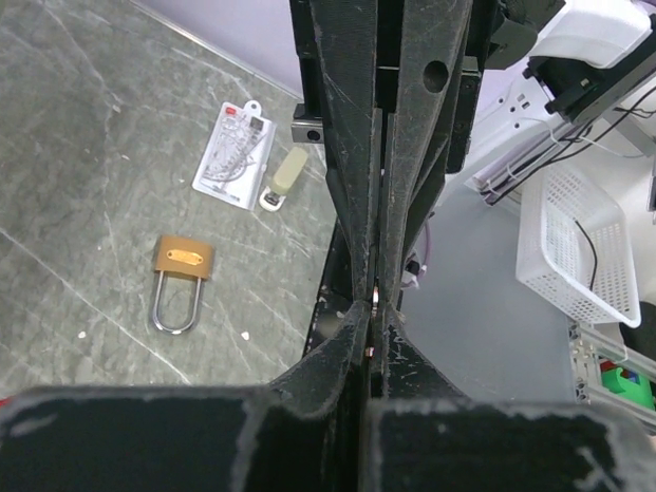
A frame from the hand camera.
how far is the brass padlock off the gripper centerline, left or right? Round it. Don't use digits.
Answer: left: twenty-four centimetres
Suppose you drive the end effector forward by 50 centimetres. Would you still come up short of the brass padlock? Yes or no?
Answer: no
